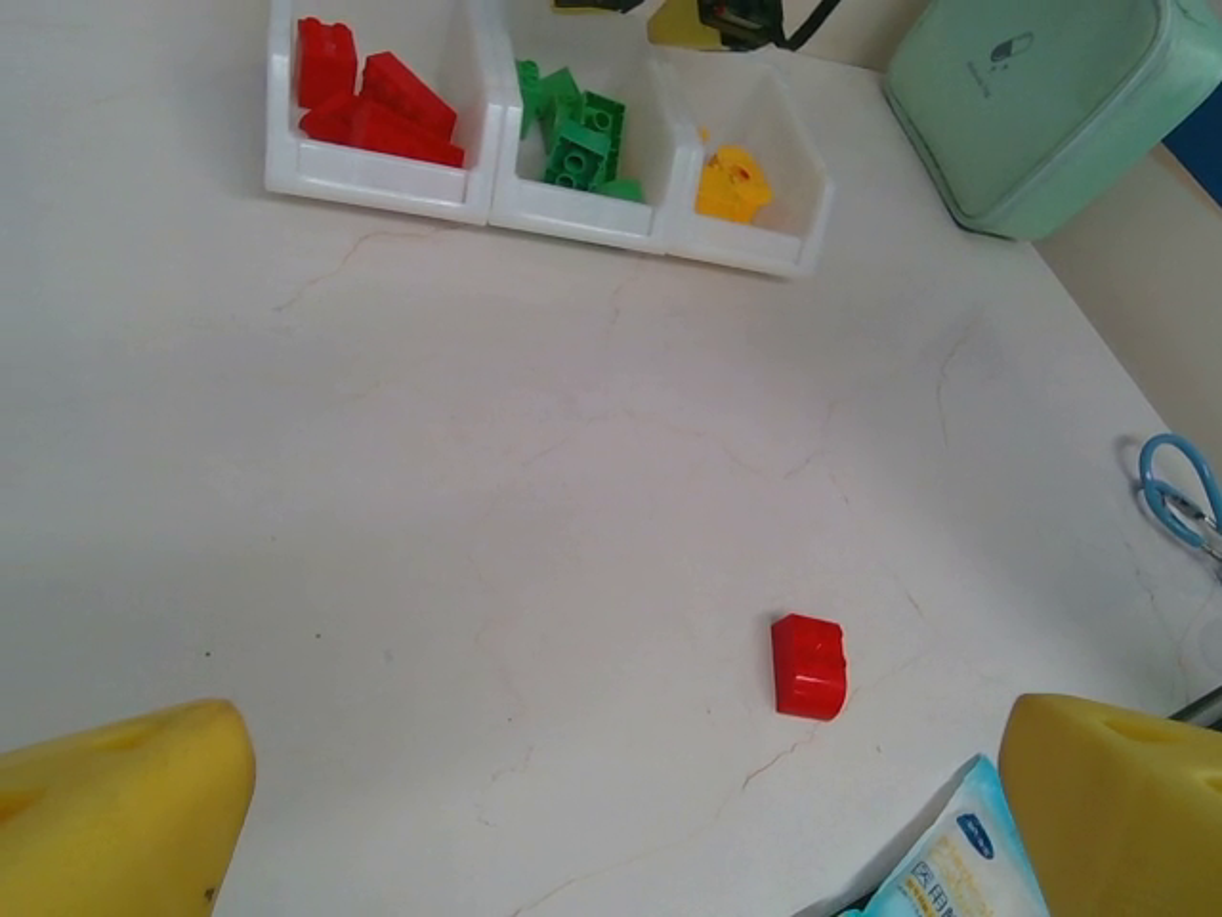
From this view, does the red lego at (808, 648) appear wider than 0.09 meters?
nope
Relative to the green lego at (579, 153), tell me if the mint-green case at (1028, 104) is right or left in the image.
right
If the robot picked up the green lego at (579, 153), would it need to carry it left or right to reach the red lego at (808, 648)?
right
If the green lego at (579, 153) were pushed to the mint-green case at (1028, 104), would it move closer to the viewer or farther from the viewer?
farther
